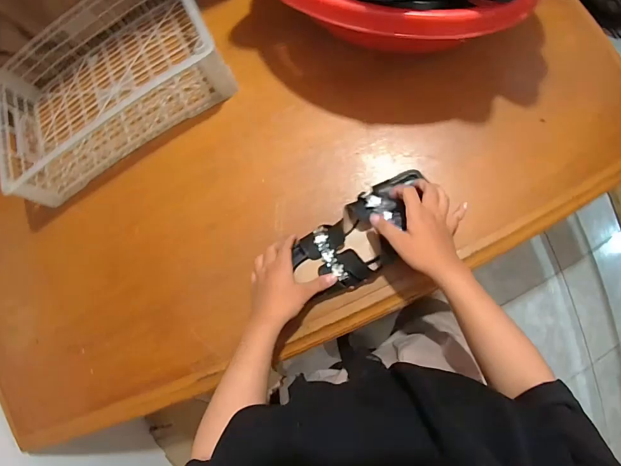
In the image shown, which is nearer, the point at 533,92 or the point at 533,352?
the point at 533,352

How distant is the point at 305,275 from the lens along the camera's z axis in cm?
54.1

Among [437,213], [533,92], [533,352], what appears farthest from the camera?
[533,92]

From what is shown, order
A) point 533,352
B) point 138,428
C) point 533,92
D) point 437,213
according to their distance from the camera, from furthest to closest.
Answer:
point 138,428 > point 533,92 > point 437,213 > point 533,352

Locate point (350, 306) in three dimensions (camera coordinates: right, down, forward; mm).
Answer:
(60, 107, 566)

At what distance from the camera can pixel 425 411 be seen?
32.3 cm

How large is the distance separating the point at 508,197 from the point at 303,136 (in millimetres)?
336

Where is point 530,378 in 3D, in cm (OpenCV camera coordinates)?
(23.9, 15.3, 35.2)

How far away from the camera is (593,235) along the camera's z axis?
120.0 cm

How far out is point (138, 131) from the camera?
619 millimetres

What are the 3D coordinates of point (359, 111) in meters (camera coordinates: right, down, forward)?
(0.078, -0.195, 0.601)

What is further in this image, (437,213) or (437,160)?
(437,160)

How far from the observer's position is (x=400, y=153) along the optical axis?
0.587 m

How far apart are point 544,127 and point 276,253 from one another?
19.05 inches

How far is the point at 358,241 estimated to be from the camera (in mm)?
539

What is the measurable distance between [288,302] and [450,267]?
20.5 centimetres

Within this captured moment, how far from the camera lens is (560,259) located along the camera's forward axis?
1.205 metres

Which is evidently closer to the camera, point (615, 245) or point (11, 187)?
point (11, 187)

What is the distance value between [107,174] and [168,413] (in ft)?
3.018

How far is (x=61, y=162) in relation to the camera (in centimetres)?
63.7

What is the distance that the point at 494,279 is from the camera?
132.8 centimetres

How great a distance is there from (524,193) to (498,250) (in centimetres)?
10.1

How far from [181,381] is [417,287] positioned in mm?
404
